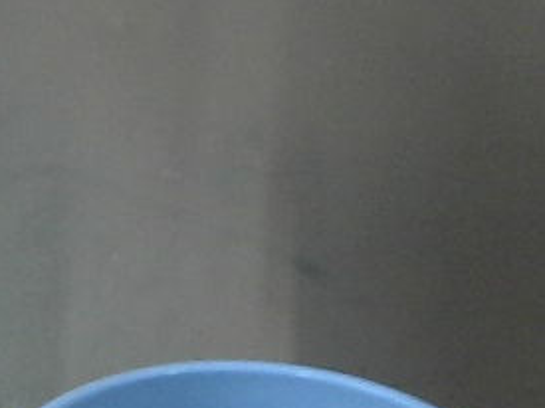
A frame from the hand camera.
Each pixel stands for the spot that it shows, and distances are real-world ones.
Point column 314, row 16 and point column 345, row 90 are 0.019 m apart.
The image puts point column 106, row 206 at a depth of 0.224 m.
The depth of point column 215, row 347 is 0.233 m.
